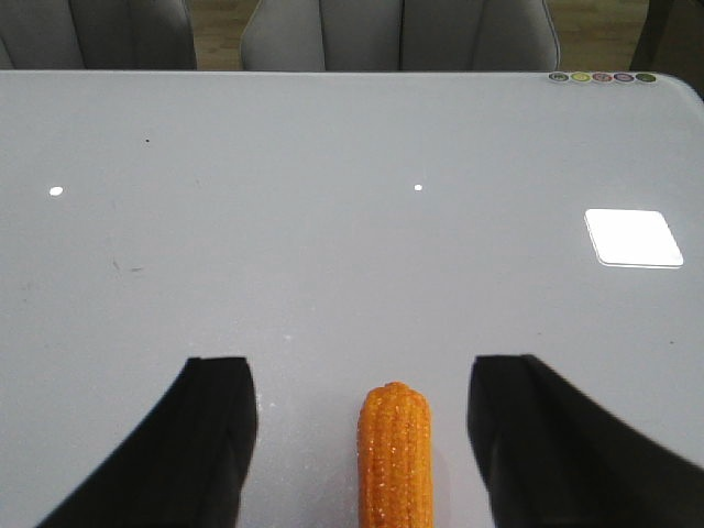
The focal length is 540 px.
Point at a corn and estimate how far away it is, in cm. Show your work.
Pixel: (394, 462)
Edges: (357, 456), (430, 454)
Apparent size = sqrt((430 - 357)^2 + (456 - 454)^2) = 73 px
True size: about 4.3 cm
Depth = focal length * true size / apparent size = 540 * 4.3 / 73 = 31.8 cm
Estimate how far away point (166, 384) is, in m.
0.404
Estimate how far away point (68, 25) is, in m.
1.009
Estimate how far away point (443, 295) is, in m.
0.460
